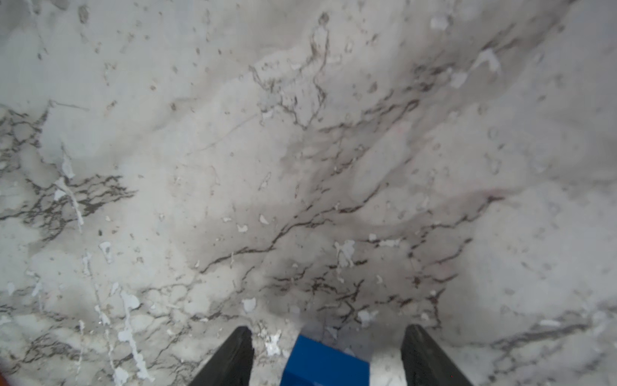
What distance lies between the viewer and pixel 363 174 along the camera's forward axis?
9.4 cm

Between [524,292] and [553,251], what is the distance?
0.016 meters

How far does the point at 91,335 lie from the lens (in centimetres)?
13.4

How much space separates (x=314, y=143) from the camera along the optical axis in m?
0.097

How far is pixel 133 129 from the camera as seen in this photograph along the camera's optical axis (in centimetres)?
11.6

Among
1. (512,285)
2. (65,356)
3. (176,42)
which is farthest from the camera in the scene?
(65,356)

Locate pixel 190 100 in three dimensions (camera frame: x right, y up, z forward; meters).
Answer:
(-0.049, 0.036, 0.108)

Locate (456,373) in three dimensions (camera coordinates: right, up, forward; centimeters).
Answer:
(4.2, -4.8, 6.9)

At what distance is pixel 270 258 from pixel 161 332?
6.8cm

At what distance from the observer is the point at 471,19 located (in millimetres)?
81

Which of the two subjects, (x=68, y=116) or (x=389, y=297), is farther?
(x=68, y=116)

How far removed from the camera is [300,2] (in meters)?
0.094

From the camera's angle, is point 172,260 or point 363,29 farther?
point 172,260

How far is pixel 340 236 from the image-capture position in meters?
0.098

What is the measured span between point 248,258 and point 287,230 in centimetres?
2.1

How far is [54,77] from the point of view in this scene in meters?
0.124

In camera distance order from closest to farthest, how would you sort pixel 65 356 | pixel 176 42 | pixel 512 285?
1. pixel 512 285
2. pixel 176 42
3. pixel 65 356

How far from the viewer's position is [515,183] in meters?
0.082

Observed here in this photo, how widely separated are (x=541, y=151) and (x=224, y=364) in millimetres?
119

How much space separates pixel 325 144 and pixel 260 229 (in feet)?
0.138

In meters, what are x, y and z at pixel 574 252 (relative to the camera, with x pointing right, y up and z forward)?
(0.090, -0.019, 0.080)

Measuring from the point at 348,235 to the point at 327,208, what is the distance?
0.013 m
